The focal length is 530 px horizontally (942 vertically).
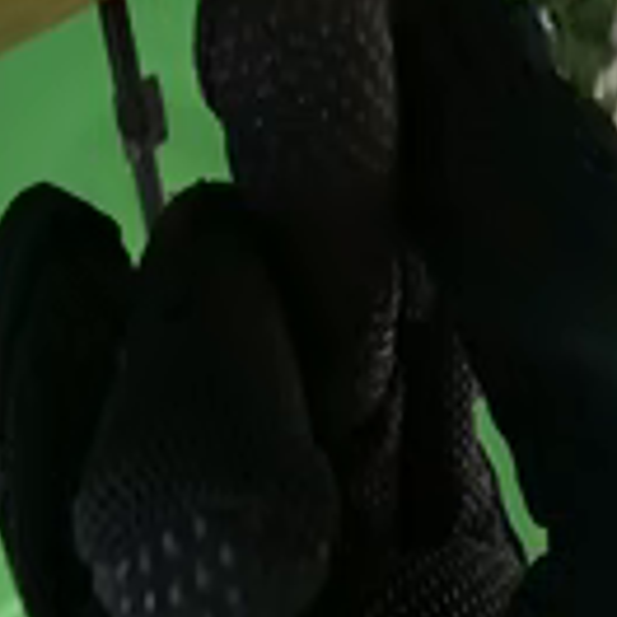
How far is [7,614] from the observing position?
3.996 ft

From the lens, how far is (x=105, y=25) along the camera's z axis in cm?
39.3

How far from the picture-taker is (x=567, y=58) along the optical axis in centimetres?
253.3

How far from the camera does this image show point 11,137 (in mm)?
1142

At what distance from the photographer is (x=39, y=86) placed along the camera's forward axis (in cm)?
114.5

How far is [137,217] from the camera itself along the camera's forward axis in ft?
3.963

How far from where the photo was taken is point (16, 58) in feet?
3.721
